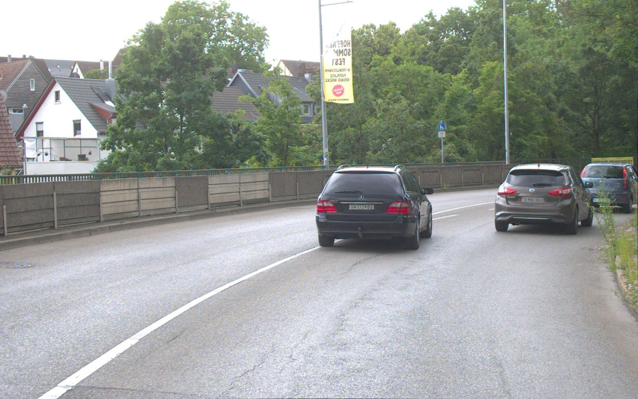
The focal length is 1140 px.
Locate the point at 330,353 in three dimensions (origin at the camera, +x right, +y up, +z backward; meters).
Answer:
(0.12, -1.36, -9.83)

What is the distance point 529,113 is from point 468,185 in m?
20.9

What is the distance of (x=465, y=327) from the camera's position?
11.3 metres

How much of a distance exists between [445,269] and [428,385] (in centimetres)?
902

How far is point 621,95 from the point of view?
79738mm

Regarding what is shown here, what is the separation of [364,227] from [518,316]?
23.4 ft

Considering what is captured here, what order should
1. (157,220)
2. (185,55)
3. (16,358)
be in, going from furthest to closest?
(185,55) > (157,220) > (16,358)

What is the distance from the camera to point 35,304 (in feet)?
40.9

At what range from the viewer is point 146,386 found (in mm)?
8111

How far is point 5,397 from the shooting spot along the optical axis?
7.69 metres

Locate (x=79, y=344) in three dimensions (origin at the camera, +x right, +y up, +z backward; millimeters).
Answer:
(-2038, -1276, -9785)

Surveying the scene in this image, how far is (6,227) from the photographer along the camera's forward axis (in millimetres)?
19608

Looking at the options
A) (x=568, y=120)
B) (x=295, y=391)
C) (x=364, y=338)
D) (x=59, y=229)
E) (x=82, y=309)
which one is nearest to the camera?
(x=295, y=391)

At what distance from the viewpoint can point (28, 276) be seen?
49.9 ft

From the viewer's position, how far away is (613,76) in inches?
3019

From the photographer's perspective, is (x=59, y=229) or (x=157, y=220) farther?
(x=157, y=220)

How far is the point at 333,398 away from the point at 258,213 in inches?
901

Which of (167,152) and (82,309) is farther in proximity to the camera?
(167,152)

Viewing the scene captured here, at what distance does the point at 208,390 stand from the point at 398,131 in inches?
2264

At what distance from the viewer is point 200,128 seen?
44.9m

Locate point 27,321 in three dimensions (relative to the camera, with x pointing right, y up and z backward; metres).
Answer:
(-2.85, -1.23, -11.21)

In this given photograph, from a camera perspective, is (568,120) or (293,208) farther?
(568,120)

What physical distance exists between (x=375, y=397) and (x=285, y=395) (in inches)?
25.4
